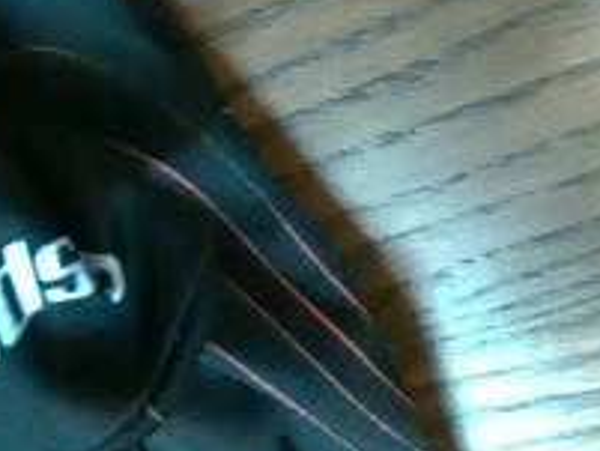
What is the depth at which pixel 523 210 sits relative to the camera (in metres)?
0.165

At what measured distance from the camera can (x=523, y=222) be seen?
6.52 inches

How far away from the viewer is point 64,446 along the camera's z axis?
12.7cm

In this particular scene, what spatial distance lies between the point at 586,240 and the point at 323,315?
0.155 ft

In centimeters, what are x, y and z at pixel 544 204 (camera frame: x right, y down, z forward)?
(4.1, -0.4, 16.4)

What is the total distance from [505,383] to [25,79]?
0.335ft

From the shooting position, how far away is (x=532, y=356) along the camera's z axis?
0.586ft

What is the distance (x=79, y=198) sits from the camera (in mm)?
133

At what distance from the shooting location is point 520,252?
16.8 centimetres

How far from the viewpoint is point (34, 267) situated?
0.123m

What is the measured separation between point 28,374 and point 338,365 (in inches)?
2.14

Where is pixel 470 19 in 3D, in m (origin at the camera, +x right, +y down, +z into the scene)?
(0.026, -0.032, 0.150)

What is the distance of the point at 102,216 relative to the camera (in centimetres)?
13.3

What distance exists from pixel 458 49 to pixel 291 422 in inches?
2.62

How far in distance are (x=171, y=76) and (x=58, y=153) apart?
2.1cm

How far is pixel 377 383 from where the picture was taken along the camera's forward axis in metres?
0.162

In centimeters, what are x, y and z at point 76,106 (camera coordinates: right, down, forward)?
(-3.3, -1.8, 14.3)
